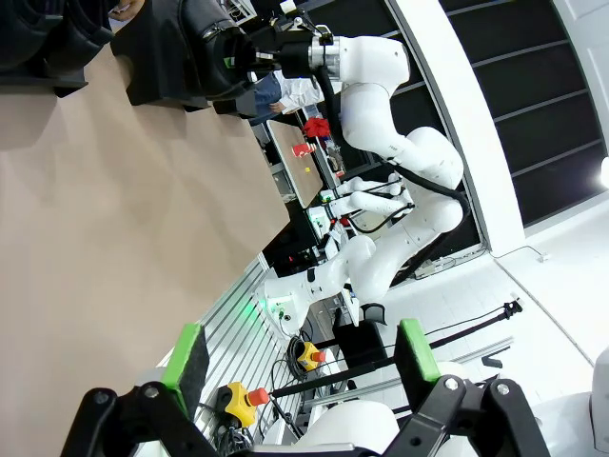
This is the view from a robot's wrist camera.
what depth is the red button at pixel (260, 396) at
67.8 cm.
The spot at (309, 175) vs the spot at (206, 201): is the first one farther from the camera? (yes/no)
Yes.
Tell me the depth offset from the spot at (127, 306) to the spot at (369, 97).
18.0 cm.
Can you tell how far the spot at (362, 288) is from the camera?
97.5 cm.
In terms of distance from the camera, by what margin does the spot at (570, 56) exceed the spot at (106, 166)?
273.1 cm.
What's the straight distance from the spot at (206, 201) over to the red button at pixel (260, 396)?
43.0 cm.
